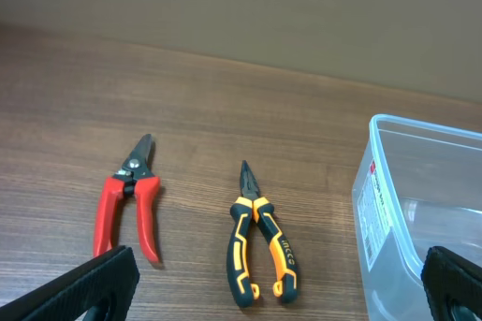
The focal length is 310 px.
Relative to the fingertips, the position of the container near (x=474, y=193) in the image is higher.
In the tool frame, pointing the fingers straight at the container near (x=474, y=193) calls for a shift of 22.2 cm to the right and 12.3 cm down.
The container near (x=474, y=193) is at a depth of 34.9 cm.
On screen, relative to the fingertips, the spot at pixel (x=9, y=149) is higher.
